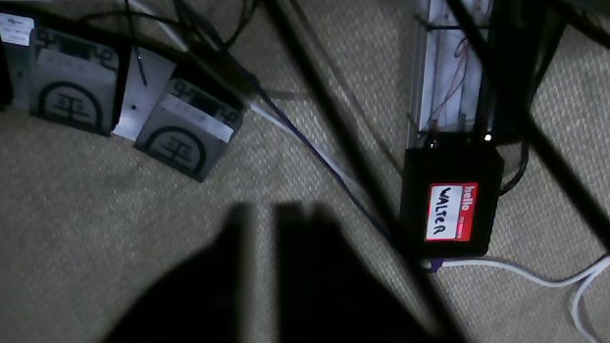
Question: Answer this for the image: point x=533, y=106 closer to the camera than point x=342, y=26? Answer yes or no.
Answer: no

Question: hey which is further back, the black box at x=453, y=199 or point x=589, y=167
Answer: point x=589, y=167

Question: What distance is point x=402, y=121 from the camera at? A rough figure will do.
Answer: 62 cm

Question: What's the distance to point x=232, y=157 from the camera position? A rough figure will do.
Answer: 64 cm

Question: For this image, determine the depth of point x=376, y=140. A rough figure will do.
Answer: 63 cm

